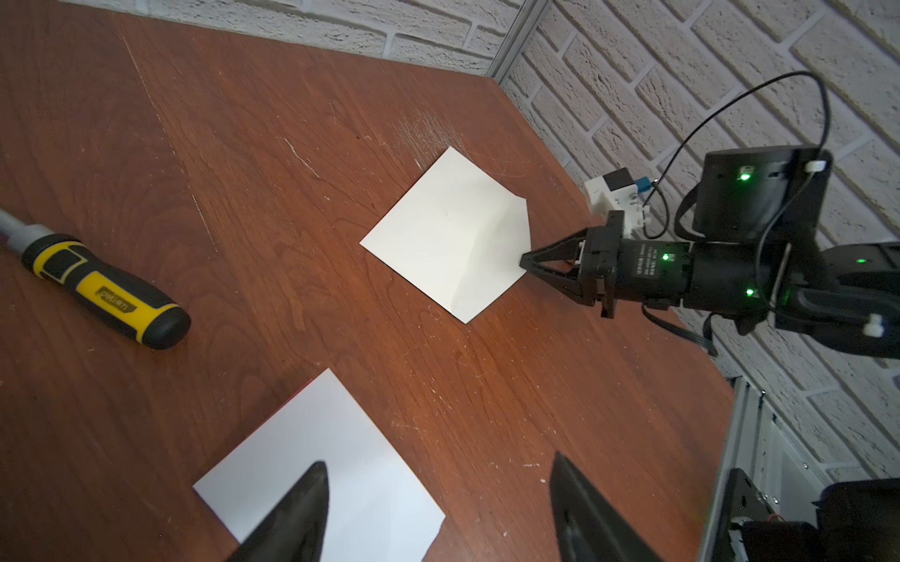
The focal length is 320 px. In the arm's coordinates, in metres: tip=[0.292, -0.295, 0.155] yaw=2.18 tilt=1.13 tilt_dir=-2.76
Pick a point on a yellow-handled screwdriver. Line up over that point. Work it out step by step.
Yellow-handled screwdriver: at (120, 297)
Spot straight below the gripper: (343, 506)
Gap right in the picture ≈ -0.141 m
Gap up in the picture ≈ 0.088 m
Picture right, in the arm's axes = (cos(yaw), sin(yaw)) = (cos(2.18), sin(2.18)) = (-0.572, 0.820)
Picture up, in the arm's axes = (-sin(yaw), cos(yaw)) = (-0.820, -0.572)
Move = gap right × picture right + gap up × picture up = -0.141 × (-0.572, 0.820) + 0.088 × (-0.820, -0.572) = (0.008, -0.166) m
Goal = tip + move = (0.292, -0.295) + (0.008, -0.166) = (0.300, -0.461) m
Distance to move = √(0.008² + (-0.166)²) = 0.166 m
Lined up to begin with (within 0.02 m)? 0.166 ≥ 0.02, so no
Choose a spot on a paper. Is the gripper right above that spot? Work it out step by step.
Paper: at (451, 237)
Spot straight below the gripper: (343, 506)
Gap right in the picture ≈ 0.083 m
Gap up in the picture ≈ 0.247 m
Picture right, in the arm's axes = (cos(yaw), sin(yaw)) = (cos(2.18), sin(2.18)) = (-0.572, 0.820)
Picture up, in the arm's axes = (-sin(yaw), cos(yaw)) = (-0.820, -0.572)
Move = gap right × picture right + gap up × picture up = 0.083 × (-0.572, 0.820) + 0.247 × (-0.820, -0.572) = (-0.250, -0.073) m
Goal = tip + move = (0.292, -0.295) + (-0.250, -0.073) = (0.042, -0.368) m
Distance to move = √((-0.250)² + (-0.073)²) = 0.260 m
Lined up (within 0.02 m)? 0.260 ≥ 0.02, so no
